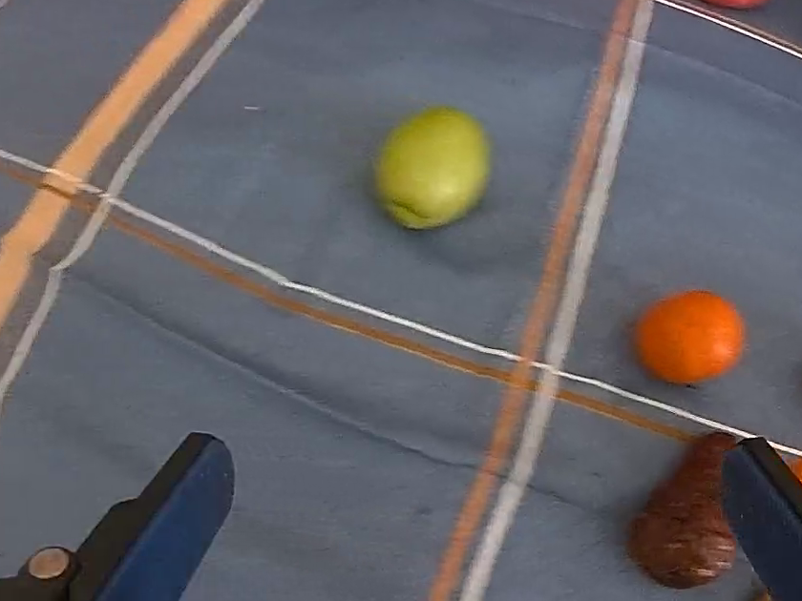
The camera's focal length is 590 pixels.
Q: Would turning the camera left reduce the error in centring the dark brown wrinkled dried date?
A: no
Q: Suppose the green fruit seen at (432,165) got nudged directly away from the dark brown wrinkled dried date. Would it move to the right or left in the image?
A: left
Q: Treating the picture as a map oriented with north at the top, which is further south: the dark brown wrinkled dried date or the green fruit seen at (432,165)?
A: the dark brown wrinkled dried date
